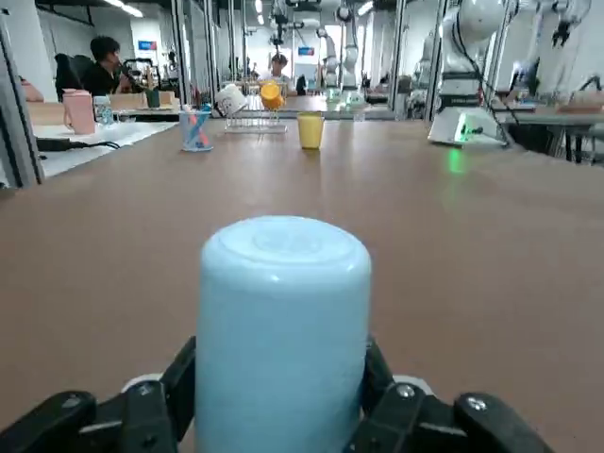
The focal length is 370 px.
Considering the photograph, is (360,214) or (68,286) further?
(360,214)

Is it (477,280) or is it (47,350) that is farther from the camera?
(477,280)

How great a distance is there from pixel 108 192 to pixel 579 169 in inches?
38.21

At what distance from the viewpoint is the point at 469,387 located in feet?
0.743

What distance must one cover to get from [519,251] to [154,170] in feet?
2.209

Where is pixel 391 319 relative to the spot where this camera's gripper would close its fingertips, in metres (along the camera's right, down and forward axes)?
(0.078, 0.019, 0.135)

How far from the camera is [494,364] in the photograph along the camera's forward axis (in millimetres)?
245

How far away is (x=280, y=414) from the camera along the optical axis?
3.98 inches

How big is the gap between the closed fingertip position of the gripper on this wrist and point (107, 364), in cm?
15.3

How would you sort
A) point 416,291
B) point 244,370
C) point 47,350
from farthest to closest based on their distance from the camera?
point 416,291 → point 47,350 → point 244,370

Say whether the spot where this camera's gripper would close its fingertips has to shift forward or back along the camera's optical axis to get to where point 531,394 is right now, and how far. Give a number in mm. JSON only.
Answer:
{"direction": "forward", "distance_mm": 65}

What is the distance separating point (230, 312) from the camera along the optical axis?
9.9 cm

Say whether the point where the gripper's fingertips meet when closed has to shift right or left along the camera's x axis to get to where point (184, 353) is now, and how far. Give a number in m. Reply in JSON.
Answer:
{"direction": "left", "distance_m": 0.034}

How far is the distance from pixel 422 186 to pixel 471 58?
606mm

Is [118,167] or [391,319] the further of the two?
[118,167]

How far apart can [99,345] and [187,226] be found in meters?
0.229

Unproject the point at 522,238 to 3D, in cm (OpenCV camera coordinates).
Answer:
(26.8, 0.8, 44.5)

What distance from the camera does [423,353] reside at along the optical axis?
0.255 metres

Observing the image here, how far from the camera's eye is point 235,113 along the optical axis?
1.321 metres

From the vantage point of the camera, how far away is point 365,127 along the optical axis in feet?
4.958

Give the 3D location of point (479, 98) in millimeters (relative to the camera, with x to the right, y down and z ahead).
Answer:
(528, -399, 1090)

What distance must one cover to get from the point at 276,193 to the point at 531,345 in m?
0.430

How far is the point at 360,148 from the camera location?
103.8 centimetres

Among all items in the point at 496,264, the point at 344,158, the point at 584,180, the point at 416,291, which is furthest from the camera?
the point at 344,158

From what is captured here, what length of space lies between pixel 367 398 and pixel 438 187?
1.959ft

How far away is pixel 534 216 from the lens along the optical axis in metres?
0.518

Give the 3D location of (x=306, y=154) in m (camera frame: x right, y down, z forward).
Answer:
(0.007, -0.198, 0.937)
